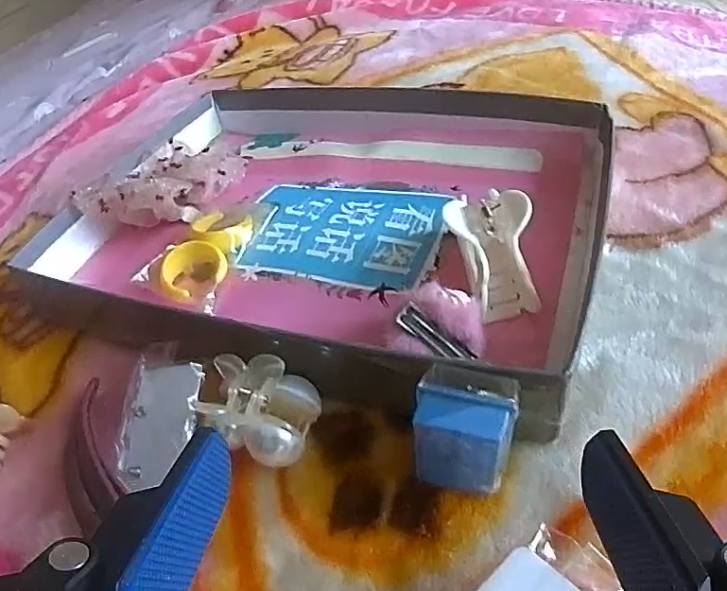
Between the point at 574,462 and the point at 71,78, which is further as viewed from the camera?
the point at 71,78

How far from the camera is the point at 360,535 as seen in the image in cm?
19.7

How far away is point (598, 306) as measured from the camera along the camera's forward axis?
0.255 metres

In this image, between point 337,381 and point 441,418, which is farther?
point 337,381

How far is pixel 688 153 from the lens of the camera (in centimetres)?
34.1

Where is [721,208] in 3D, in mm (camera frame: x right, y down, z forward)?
(207, -51, 289)

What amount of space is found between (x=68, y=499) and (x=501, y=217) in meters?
0.233

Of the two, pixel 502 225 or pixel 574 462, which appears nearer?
pixel 574 462

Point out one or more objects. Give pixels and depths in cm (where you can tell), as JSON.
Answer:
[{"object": "pink fuzzy clip", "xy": [444, 316], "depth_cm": 21.8}, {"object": "blue box", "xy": [465, 437], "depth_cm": 17.3}, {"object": "shallow grey tray", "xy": [586, 257]}]

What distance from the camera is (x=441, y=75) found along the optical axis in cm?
48.7

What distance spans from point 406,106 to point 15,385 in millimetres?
306

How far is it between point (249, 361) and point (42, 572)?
152 millimetres

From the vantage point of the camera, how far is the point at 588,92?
1.411ft

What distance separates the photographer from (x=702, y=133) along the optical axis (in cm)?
35.8

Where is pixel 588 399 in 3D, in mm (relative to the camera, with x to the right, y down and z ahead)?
(89, 42, 216)

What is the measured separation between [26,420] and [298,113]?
0.937 feet

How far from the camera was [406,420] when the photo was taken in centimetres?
22.5

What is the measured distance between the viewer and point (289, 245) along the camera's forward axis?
0.317 meters
